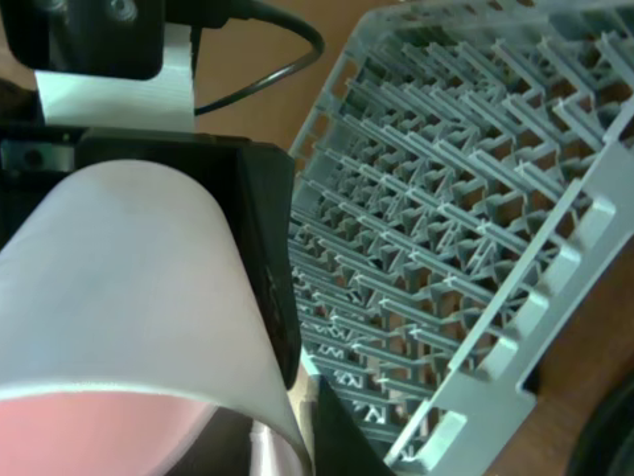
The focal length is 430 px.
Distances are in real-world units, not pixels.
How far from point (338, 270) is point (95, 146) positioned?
1.657 ft

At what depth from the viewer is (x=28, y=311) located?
0.062 meters

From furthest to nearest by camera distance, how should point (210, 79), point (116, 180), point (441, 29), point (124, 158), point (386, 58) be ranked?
point (210, 79), point (386, 58), point (441, 29), point (124, 158), point (116, 180)

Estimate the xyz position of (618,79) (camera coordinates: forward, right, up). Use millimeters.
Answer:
(400, 266, 140)

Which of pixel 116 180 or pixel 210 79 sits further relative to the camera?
pixel 210 79

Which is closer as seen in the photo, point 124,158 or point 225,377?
point 225,377

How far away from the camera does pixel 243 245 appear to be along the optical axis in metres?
0.127

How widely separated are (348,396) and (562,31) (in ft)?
1.455

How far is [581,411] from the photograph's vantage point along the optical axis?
34.4 cm

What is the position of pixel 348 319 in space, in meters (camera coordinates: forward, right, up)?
(0.557, 0.039, -0.104)

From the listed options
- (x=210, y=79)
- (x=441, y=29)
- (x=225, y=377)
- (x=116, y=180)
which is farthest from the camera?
(x=210, y=79)

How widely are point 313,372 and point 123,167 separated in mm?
482

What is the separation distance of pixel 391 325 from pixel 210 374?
0.476 meters

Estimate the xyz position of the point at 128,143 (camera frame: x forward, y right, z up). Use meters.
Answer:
(0.135, -0.062, 0.031)

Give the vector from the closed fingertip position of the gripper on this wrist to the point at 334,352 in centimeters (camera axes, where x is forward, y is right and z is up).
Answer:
(46.5, 3.0, -11.3)

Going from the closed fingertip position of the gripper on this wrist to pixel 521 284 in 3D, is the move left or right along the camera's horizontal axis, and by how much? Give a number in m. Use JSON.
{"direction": "right", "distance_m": 0.157}

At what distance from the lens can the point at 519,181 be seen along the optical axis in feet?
1.406

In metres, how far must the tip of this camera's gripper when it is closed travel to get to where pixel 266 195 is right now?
0.061

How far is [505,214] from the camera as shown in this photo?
1.513 ft

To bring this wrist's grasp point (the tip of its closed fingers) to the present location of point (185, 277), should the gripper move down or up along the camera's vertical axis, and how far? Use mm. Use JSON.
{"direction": "up", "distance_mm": 27}

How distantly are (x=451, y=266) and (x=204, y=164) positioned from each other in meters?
0.382

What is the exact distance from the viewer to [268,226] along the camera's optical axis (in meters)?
0.123

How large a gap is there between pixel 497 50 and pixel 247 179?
1.296ft

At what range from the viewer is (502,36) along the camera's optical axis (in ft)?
1.571

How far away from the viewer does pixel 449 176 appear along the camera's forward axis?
0.525 meters

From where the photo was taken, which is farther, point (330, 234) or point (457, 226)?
point (330, 234)

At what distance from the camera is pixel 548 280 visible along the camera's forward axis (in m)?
0.334
